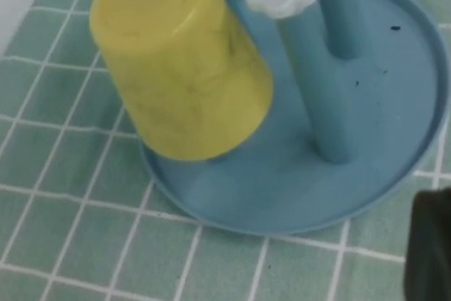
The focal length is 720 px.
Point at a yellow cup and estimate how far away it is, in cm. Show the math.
Pixel: (191, 77)
Opposite edges: (118, 89), (240, 24)
Size in pixels = √((240 - 118)² + (89 - 24)²) = 138 px
Real size ≈ 6.3 cm
Depth = focal length × real size / size in pixels = 720 × 6.3 / 138 = 32.9 cm
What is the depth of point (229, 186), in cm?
39.7
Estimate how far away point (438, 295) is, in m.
0.097
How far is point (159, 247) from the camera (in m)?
0.393
